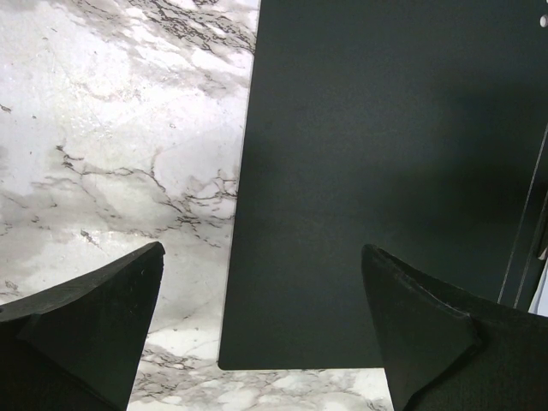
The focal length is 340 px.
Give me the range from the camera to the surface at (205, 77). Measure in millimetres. 204 mm
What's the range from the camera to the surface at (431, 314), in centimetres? 8 cm
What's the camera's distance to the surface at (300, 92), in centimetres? 22 cm
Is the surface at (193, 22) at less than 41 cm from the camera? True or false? True
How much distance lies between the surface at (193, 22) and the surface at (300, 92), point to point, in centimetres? 8 cm
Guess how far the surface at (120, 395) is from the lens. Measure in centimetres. 11 cm
